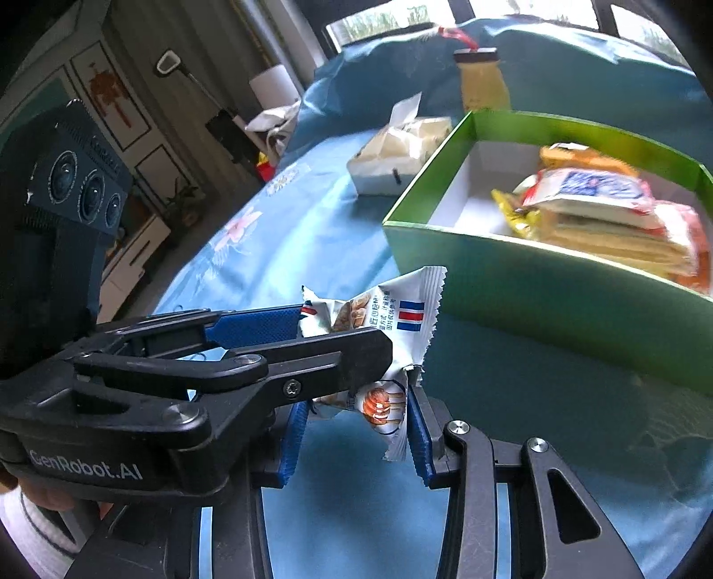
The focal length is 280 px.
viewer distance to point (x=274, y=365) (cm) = 6.8
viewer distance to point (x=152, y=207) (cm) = 163.2
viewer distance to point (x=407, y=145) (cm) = 23.2
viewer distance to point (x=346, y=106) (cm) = 50.5
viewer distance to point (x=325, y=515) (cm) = 11.4
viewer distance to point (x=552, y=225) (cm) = 12.2
